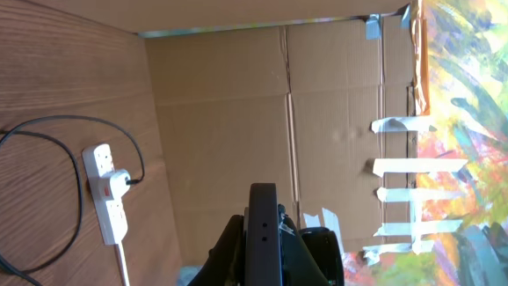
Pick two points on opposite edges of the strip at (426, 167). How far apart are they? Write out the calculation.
True size ~ 30.6 cm
Edge pixels: (373, 167), (460, 167)
Size in the image = 460 - 373 = 87 px
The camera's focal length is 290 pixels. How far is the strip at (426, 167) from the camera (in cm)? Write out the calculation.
Depth = focal length * true size / size in the image = 290 * 30.6 / 87 = 102.0 cm
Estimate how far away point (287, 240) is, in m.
0.074
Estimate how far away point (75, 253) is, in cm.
49.4
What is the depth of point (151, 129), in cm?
88.4
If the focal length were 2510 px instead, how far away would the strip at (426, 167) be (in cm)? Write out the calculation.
Depth = focal length * true size / size in the image = 2510 * 30.6 / 87 = 882.8 cm
